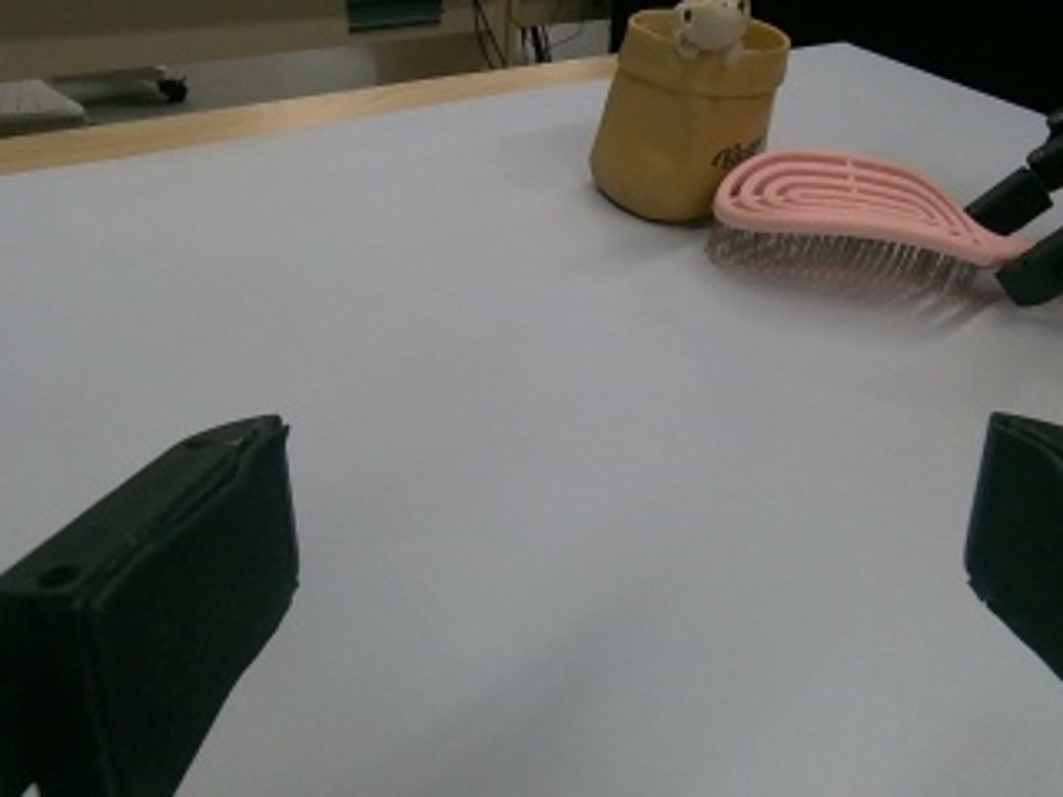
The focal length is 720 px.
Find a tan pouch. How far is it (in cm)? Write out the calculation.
Location: (685, 124)
Edges: (658, 221), (704, 55)
Size in pixels = √((704 − 658)² + (221 − 55)²) = 172 px
Actual size ≈ 7.2 cm
Depth = focal length × actual size ÷ size in pixels = 720 × 7.2 ÷ 172 = 30.1 cm
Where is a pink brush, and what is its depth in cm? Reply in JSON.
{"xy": [832, 217], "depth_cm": 29.2}
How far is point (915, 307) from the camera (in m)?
0.311
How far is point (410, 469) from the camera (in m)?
0.210
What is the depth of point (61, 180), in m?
0.317
